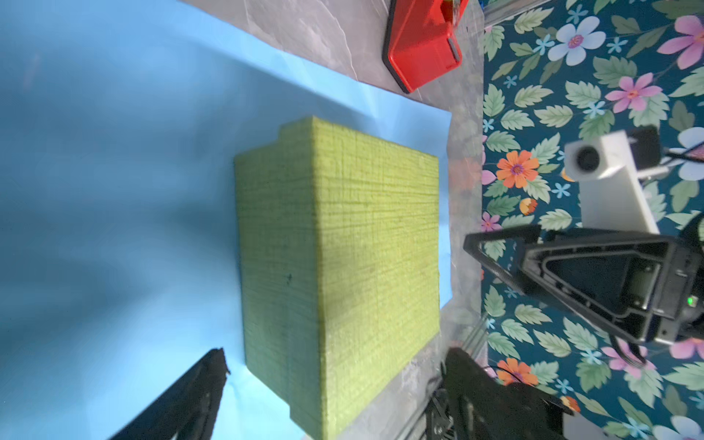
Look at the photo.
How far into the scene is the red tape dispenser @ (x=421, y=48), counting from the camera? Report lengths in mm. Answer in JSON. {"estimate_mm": 247}
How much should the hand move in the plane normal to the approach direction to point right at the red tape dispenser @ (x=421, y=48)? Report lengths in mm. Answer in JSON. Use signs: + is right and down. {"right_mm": 88, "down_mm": -124}
